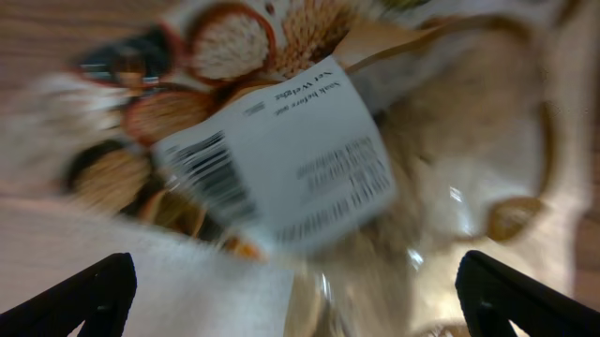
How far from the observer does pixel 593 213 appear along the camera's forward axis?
0.383 feet

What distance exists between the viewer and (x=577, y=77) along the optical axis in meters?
0.10

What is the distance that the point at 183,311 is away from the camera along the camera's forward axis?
0.537ft

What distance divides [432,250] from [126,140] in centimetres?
13.8

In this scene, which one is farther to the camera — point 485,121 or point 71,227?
point 71,227

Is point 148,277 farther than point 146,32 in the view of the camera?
Yes

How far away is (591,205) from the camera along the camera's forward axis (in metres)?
0.12

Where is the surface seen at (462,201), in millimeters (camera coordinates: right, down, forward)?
(66, 14, 121)

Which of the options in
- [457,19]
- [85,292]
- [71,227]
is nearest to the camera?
[85,292]

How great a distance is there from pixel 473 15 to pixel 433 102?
29 mm

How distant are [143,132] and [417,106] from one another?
4.20 inches

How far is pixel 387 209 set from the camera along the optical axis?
0.12 meters

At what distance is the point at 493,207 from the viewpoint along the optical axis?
120mm

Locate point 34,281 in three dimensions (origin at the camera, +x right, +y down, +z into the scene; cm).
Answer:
(-14.6, 6.3, 16.7)

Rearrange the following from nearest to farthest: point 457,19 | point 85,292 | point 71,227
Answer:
1. point 85,292
2. point 457,19
3. point 71,227

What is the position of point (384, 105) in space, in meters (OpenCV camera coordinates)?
(0.031, -0.022, 0.109)

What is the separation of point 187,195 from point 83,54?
0.07 meters

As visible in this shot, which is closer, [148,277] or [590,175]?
[590,175]

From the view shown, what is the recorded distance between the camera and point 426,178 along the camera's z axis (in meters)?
0.12

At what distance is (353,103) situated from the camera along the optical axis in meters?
0.11

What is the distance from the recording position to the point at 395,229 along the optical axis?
12.8 centimetres

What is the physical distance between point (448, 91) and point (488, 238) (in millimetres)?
66

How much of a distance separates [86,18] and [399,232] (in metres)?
0.15
